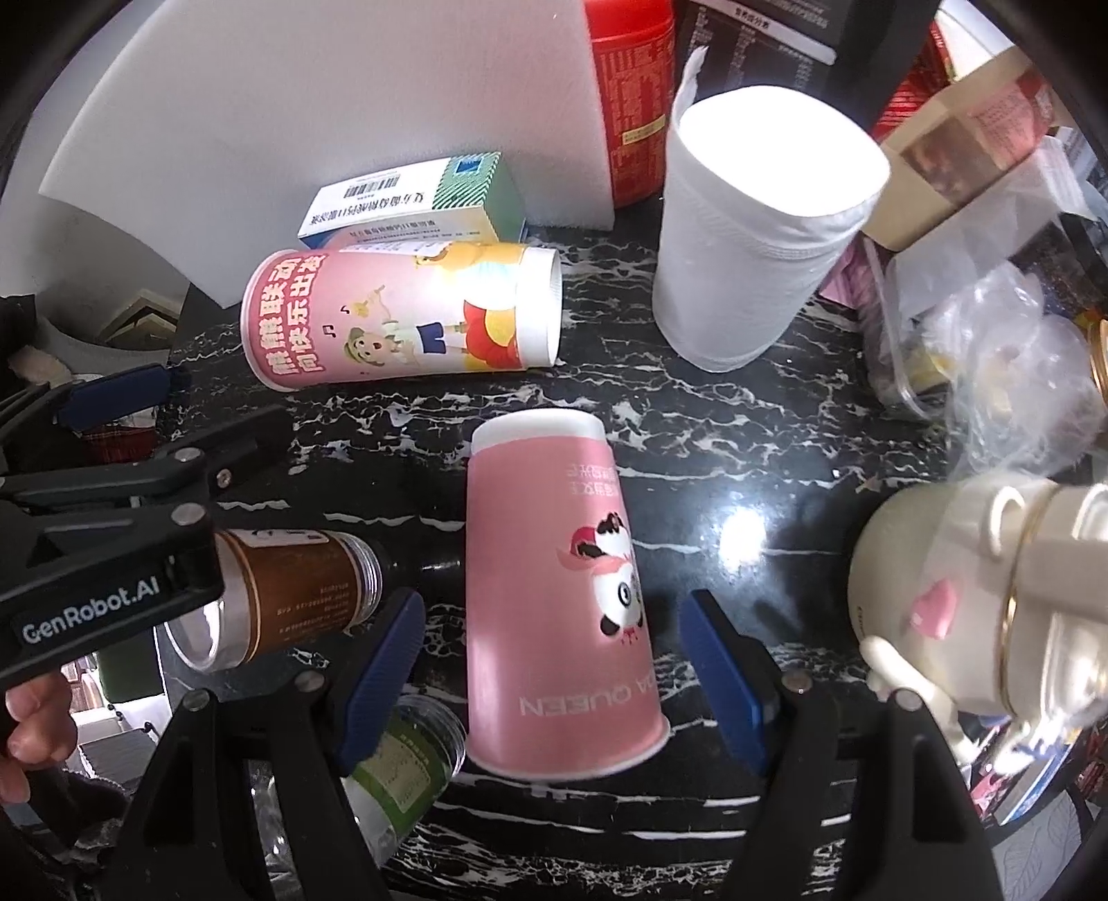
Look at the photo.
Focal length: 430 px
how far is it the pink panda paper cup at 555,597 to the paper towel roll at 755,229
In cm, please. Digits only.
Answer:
13.6
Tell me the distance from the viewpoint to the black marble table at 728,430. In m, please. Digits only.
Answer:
0.211
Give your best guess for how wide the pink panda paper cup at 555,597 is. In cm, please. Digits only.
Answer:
6.9
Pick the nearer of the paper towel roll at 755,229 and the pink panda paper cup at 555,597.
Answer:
paper towel roll
